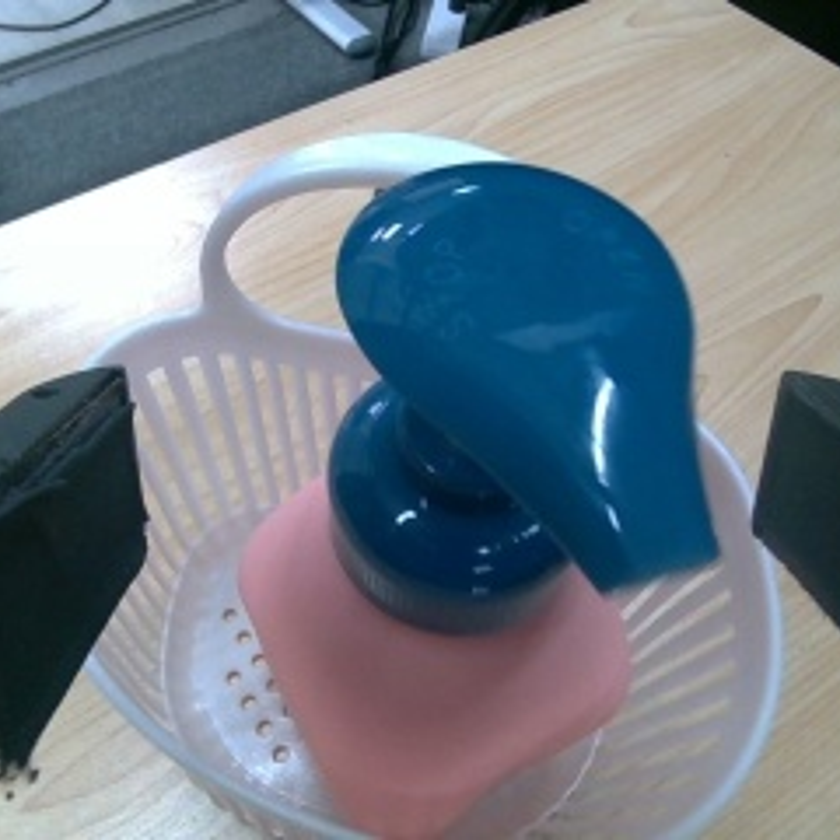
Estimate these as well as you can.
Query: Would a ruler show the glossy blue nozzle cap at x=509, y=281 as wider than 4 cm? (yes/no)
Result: no
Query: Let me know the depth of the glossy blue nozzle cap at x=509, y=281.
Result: 6.6 cm
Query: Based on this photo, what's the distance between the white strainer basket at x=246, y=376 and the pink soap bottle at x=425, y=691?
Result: 9.0 cm
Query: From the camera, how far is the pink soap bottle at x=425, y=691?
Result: 11.6 cm
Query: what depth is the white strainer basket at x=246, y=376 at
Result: 17.8 cm
